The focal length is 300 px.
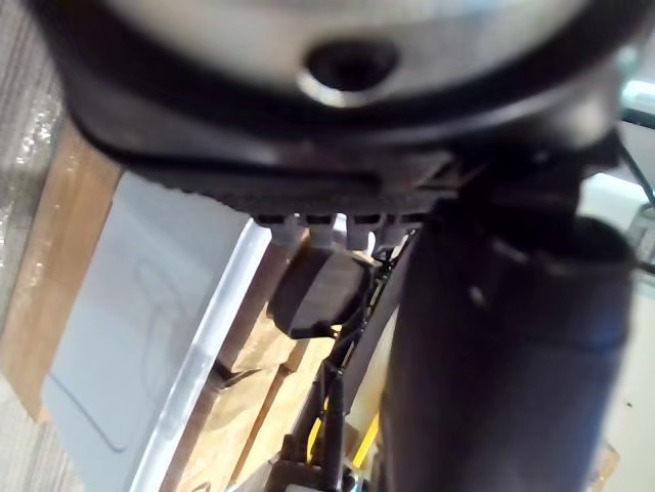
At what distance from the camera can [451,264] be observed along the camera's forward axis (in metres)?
0.054

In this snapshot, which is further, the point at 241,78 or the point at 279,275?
the point at 279,275

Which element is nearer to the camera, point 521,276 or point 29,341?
point 521,276

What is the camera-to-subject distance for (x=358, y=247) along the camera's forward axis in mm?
109

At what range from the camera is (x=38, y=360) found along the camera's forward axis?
0.613 meters

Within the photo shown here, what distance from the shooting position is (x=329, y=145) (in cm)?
4.9

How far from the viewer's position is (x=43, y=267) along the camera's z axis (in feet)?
1.870

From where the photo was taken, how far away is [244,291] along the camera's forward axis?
342 mm

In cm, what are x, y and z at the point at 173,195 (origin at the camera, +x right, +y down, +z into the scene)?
(-21.0, -8.5, 38.4)

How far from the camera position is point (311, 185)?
5.6cm

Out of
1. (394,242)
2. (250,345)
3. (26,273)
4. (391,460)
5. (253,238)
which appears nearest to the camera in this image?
(391,460)

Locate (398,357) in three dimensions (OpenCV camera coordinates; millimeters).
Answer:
(13, 20, 67)

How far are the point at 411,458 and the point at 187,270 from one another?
36.6 cm

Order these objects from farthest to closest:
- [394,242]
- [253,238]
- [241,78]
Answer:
[253,238], [394,242], [241,78]

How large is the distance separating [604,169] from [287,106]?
5.2 centimetres

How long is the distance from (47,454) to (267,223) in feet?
3.946

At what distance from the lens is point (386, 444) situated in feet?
0.238

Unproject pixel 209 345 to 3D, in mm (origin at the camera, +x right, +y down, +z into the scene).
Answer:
(-151, 95, 353)

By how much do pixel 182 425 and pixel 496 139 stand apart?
18.87 inches

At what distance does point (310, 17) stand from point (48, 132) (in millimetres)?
706

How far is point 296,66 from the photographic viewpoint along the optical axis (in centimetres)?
4.2

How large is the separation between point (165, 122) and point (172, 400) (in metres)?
0.437

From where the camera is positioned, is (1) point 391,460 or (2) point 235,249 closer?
(1) point 391,460
